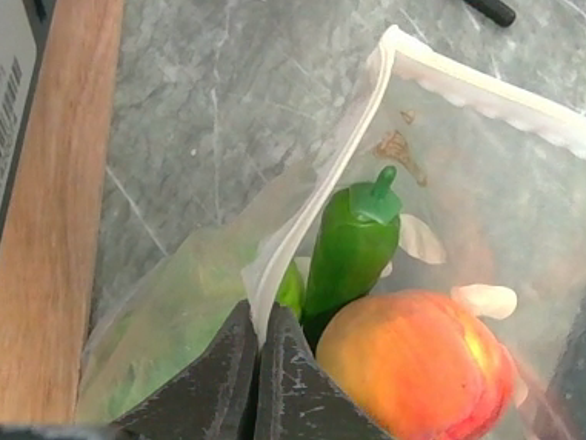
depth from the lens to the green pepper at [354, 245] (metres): 0.248
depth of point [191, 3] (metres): 0.449
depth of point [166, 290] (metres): 0.363
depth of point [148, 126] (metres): 0.409
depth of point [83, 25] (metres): 0.418
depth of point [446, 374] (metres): 0.239
